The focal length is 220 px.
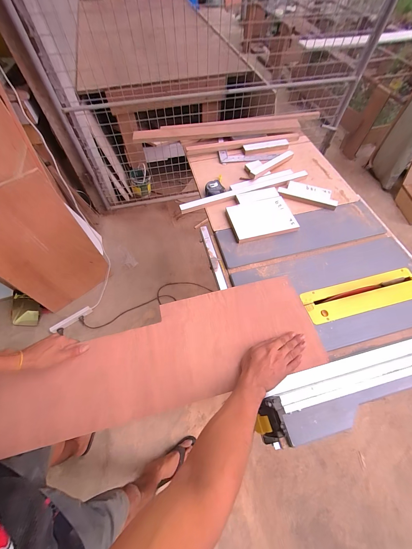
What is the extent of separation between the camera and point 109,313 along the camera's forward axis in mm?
1373

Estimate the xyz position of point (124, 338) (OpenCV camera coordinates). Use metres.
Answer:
(-0.203, 0.160, 0.552)

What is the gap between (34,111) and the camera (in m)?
1.093

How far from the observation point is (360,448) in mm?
1125

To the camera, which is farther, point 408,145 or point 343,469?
point 408,145

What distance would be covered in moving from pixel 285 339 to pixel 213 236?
1.305 feet

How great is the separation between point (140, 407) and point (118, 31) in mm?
1398

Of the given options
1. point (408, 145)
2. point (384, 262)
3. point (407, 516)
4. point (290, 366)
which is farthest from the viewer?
point (408, 145)

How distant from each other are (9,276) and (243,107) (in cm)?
156.1

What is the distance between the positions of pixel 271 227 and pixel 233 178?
0.279 meters

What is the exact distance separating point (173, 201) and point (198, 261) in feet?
1.913

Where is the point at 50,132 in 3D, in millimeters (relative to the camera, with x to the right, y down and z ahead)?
(-844, -767, 1197)

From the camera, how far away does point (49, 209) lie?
3.188 feet

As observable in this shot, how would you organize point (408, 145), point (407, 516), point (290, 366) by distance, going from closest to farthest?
point (290, 366) < point (407, 516) < point (408, 145)

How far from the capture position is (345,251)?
0.700 meters

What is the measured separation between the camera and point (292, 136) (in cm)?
98.8

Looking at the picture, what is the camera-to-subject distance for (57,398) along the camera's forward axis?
50.0 centimetres

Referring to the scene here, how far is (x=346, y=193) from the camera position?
2.700 ft

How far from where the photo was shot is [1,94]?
1.011 metres

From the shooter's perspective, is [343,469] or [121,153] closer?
[343,469]

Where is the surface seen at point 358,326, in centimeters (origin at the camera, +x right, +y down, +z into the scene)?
(40.3, 13.8, 58.6)

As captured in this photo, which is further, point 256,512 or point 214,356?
point 256,512

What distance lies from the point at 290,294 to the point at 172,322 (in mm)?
336
